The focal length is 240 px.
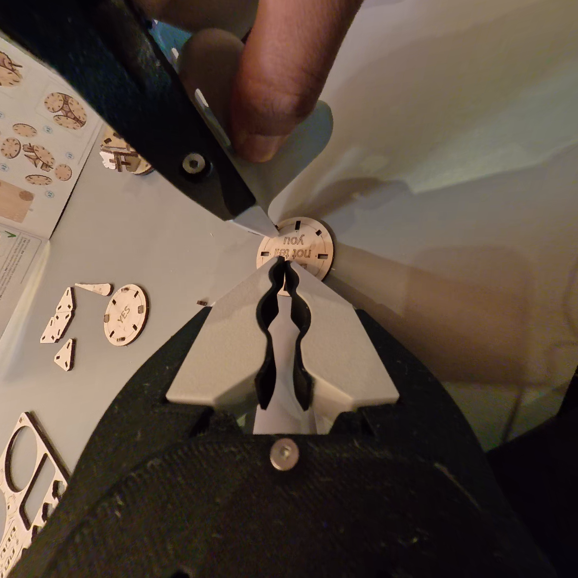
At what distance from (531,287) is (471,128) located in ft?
0.30

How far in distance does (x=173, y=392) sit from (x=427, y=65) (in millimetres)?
220

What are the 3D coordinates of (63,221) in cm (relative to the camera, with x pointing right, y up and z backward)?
(-27.6, 8.3, -29.6)

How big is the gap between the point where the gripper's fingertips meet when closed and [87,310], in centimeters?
21.7

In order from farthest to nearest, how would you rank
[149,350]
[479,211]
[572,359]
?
[149,350], [479,211], [572,359]

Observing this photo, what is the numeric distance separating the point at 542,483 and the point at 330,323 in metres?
0.10

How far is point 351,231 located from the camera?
5.77 inches

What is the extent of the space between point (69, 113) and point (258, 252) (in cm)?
32.7

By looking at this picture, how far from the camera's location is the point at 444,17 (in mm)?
152

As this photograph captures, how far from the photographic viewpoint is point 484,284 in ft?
0.38

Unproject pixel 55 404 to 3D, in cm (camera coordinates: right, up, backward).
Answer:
(-21.5, -10.7, -22.3)

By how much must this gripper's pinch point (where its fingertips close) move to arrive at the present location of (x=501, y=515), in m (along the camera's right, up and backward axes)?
(0.040, -0.057, 0.107)

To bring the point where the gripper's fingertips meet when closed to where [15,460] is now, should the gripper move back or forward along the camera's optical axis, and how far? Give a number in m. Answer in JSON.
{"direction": "forward", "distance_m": 0.076}

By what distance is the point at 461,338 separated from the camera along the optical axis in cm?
11.3

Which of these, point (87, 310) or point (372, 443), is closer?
point (372, 443)

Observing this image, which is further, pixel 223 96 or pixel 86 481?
pixel 223 96

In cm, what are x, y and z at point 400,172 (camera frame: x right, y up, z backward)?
(6.6, 6.9, -14.2)

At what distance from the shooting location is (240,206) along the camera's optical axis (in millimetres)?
94

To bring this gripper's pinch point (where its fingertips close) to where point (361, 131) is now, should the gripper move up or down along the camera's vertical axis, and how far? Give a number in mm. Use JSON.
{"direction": "up", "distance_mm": 88}

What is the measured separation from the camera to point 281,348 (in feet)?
0.49

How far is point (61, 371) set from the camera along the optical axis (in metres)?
0.23

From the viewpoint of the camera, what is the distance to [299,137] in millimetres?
97

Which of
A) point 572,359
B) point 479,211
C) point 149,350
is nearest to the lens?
point 572,359

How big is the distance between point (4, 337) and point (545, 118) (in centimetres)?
51.8

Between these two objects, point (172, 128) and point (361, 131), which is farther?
point (361, 131)

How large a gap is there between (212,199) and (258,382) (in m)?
0.06

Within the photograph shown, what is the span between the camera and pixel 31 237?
0.29m
